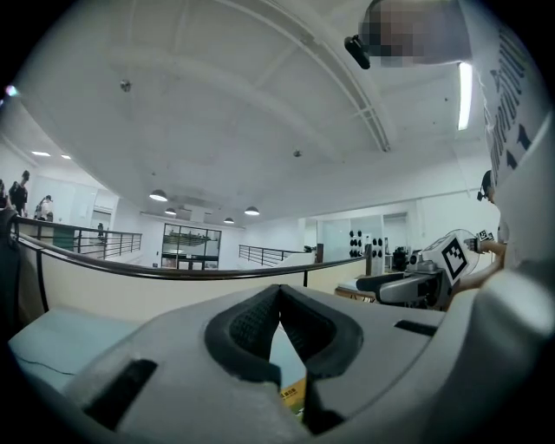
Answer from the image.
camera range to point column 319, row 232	17.8 ft
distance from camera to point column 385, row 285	0.5 ft
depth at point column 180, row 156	9.8 ft
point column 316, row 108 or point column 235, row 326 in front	point column 235, row 326
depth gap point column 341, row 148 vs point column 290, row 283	6.6 ft
